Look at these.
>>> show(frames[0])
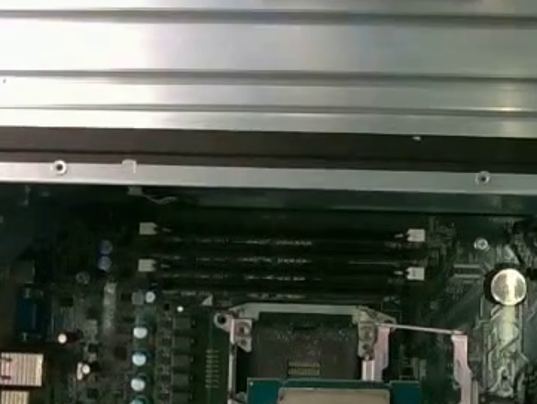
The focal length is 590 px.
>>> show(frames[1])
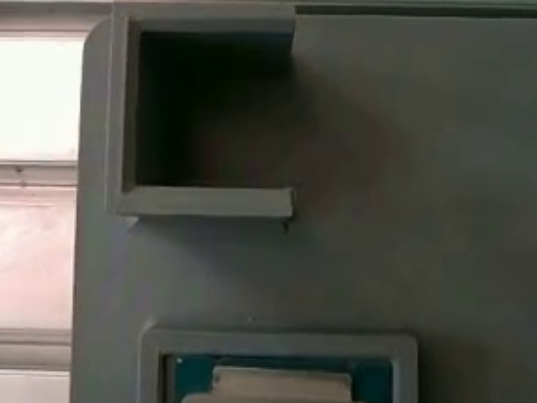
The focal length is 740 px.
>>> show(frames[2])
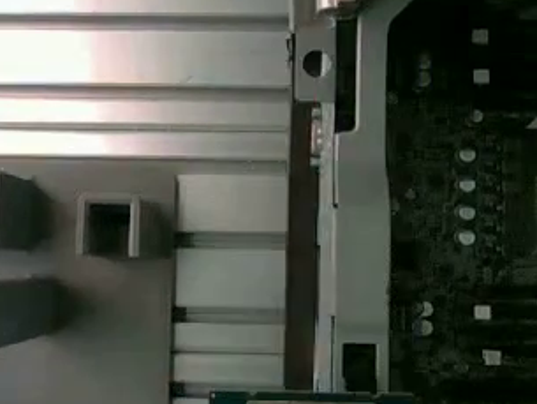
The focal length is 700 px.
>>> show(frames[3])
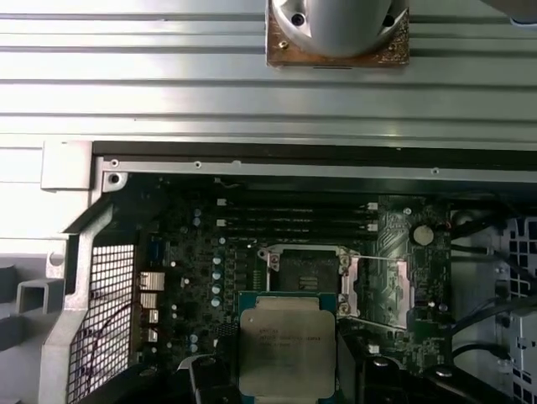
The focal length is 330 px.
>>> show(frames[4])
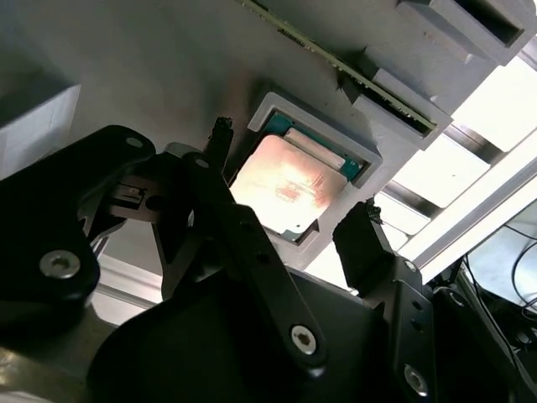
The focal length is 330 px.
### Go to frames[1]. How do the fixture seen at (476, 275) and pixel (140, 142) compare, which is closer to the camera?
pixel (140, 142)

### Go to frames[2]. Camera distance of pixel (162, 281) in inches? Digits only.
14.6

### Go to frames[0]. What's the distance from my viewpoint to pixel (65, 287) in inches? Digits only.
13.5

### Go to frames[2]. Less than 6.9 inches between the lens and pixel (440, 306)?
no

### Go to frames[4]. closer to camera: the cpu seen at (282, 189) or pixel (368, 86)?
pixel (368, 86)

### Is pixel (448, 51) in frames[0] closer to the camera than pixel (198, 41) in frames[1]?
no

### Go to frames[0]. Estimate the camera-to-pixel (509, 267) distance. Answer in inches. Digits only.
12.8

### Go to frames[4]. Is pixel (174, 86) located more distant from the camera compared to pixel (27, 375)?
yes

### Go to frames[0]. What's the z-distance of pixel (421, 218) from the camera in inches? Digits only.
13.0

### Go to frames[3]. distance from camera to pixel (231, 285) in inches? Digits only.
13.2

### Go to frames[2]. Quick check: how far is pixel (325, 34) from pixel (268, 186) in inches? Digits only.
6.3

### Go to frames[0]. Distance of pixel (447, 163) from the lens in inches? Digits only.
7.4

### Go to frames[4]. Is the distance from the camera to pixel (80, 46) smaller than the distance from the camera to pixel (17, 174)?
no

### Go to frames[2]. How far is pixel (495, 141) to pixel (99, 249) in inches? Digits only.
8.2

